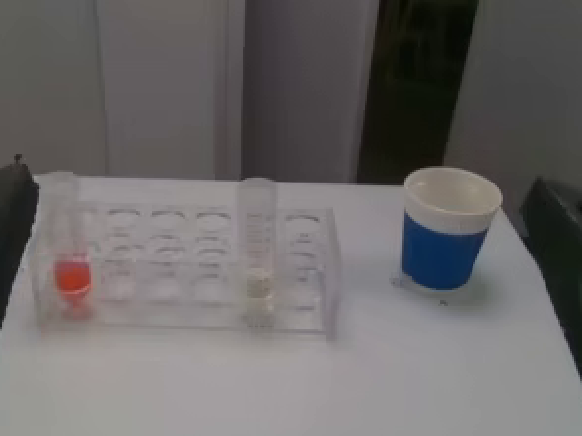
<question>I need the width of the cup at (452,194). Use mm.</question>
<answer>63 millimetres</answer>
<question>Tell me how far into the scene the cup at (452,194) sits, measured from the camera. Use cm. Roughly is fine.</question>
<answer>54 centimetres</answer>
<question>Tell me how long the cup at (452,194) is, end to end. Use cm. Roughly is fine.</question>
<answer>10 centimetres</answer>
